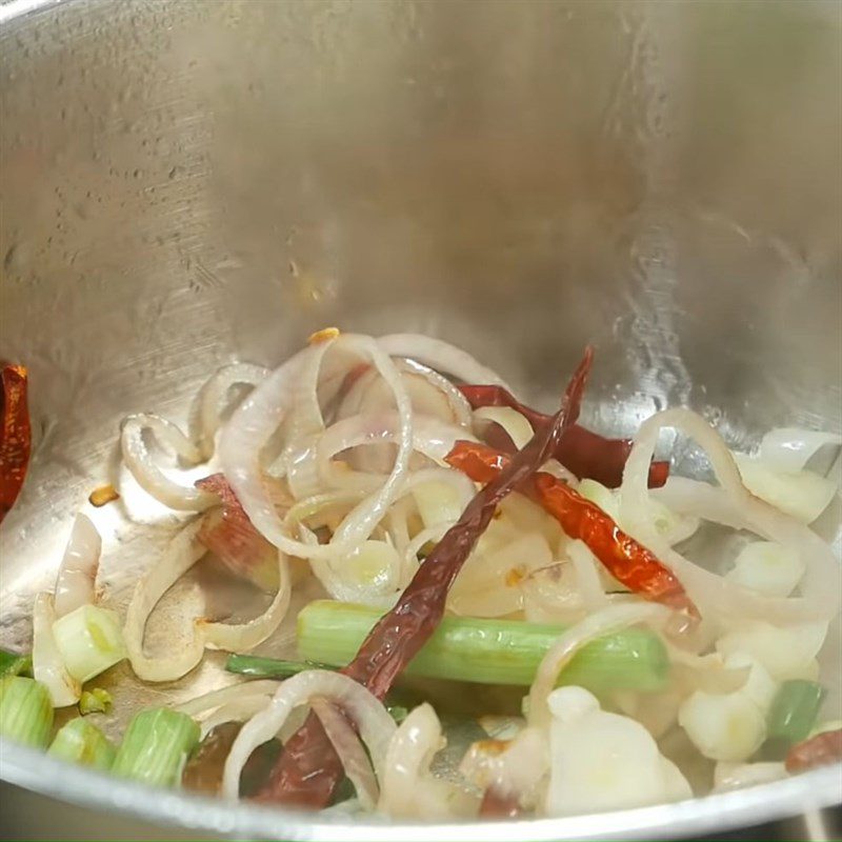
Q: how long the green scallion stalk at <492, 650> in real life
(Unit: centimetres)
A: That's around 4.7 cm.
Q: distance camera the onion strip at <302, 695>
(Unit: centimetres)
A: About 20.2 cm from the camera.
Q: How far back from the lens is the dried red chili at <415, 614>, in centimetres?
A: About 21.1 cm.
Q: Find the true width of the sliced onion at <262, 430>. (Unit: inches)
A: Roughly 1.2 in.
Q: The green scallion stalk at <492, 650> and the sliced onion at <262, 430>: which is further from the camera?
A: The sliced onion, I'd say.
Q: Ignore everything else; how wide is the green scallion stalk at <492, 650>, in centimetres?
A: 0.8 cm or so.
